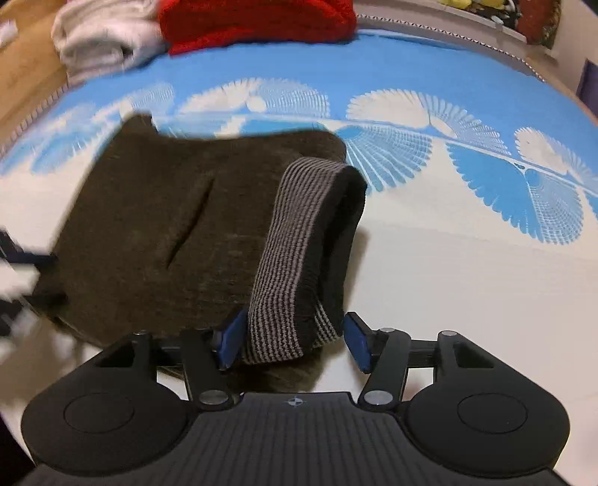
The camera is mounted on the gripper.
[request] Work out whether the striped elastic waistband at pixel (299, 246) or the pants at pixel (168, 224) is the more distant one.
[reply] The pants
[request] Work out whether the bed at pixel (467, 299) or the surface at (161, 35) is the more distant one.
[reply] The surface at (161, 35)
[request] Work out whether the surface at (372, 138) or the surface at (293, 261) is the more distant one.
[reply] The surface at (372, 138)
